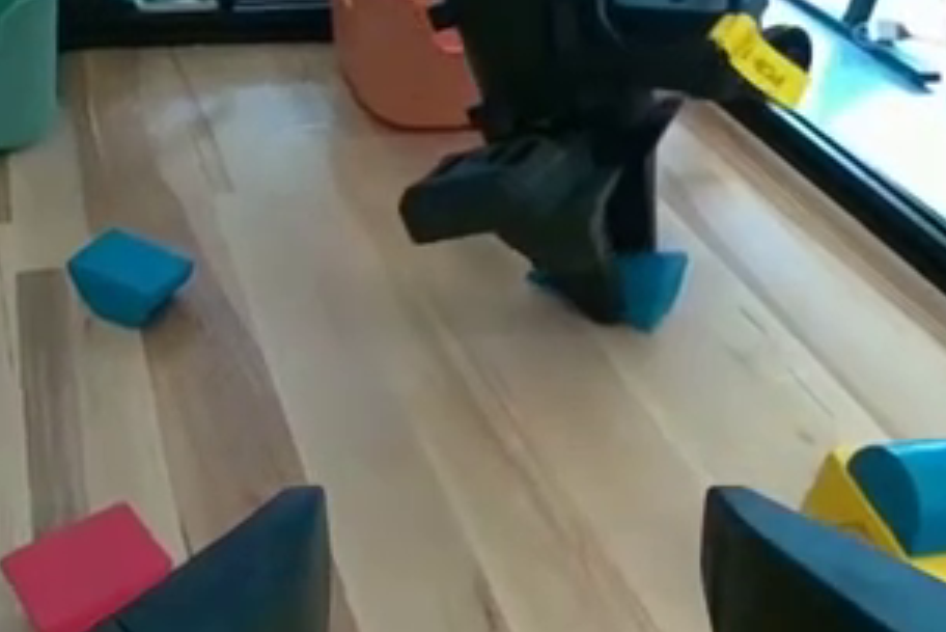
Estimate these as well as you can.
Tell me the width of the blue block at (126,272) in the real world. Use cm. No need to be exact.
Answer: 4 centimeters
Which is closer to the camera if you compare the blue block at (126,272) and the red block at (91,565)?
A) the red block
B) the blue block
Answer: A
